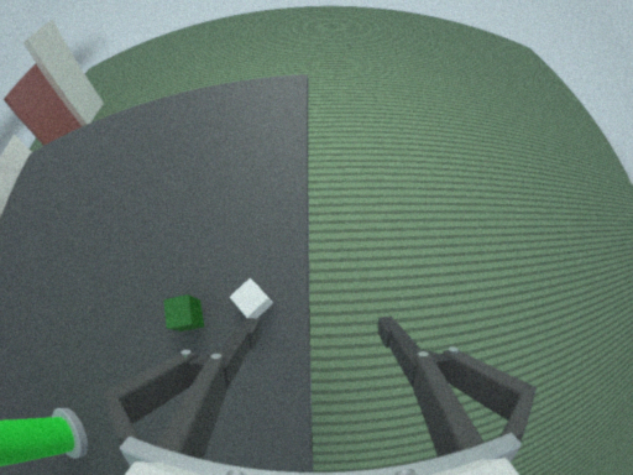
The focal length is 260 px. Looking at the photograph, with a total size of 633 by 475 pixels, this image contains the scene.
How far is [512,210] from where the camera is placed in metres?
1.339

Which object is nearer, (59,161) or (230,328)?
(230,328)

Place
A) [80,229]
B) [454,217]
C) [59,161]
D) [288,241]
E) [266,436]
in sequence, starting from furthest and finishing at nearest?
[454,217] → [59,161] → [80,229] → [288,241] → [266,436]

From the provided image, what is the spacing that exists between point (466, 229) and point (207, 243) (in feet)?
4.576

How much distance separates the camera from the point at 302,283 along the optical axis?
304mm

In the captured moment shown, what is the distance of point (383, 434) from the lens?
899mm

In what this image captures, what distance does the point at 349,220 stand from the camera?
1.335 metres

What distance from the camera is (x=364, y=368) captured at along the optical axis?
1038 millimetres

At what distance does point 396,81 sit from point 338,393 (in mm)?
2313

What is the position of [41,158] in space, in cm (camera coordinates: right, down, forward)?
(-91.6, -26.2, 47.1)

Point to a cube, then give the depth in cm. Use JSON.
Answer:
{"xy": [251, 299], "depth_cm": 26.6}

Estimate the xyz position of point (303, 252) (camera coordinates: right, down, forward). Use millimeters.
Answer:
(-16, 19, 320)

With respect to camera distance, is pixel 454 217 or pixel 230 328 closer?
pixel 230 328

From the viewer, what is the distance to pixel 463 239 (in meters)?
1.272

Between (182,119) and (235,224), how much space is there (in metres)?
0.301

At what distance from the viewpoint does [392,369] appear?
1.028 metres

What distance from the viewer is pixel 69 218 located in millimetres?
362

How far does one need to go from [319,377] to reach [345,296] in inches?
15.68
